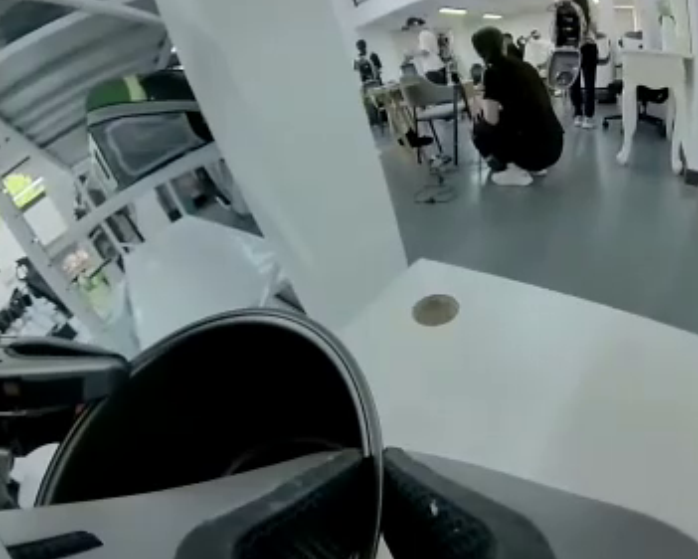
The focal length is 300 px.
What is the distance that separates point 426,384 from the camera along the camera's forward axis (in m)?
0.279

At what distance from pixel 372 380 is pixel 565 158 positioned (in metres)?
2.441

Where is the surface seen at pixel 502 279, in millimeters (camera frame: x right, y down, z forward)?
(198, -2, 359)

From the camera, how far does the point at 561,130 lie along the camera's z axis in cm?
141.0

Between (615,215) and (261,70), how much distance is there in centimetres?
167.2

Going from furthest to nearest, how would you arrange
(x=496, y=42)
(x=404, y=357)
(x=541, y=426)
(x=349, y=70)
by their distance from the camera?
1. (x=496, y=42)
2. (x=349, y=70)
3. (x=404, y=357)
4. (x=541, y=426)

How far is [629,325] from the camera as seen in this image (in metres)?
0.232

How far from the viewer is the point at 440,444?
0.226 m

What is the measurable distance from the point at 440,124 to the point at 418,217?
1.392 m

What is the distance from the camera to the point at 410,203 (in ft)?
6.390

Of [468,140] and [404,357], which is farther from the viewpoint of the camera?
[468,140]

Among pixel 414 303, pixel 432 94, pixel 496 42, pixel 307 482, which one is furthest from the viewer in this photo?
pixel 432 94

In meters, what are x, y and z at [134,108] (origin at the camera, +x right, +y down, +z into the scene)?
(-0.465, -0.373, 0.537)

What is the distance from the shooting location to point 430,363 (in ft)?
0.980

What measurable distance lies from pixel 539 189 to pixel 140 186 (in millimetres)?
1932

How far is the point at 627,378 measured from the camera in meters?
0.195

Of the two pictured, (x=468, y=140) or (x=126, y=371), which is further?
(x=468, y=140)

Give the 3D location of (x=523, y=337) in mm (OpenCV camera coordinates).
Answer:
(183, 59, 279)

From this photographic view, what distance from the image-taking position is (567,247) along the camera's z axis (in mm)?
1154

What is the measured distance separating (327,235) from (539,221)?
1283 millimetres

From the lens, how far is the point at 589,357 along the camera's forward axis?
0.229m

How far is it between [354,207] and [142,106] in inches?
20.64

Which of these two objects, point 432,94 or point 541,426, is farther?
point 432,94
